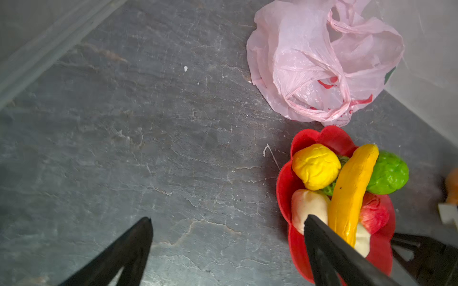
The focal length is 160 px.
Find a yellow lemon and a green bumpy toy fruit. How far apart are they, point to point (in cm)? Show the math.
Yellow lemon: pixel (317, 166), depth ≈ 24.4 cm
Green bumpy toy fruit: pixel (390, 174), depth ≈ 25.1 cm
Gap in the image plane ≈ 12.0 cm
Depth gap = 25.1 - 24.4 = 0.7 cm
Straight-line distance = √(gap in the image plane² + depth gap²) = √(12.0² + 0.7²) = 12.0 cm
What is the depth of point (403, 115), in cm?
50.6
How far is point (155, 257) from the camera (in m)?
0.209
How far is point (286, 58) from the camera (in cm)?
26.2
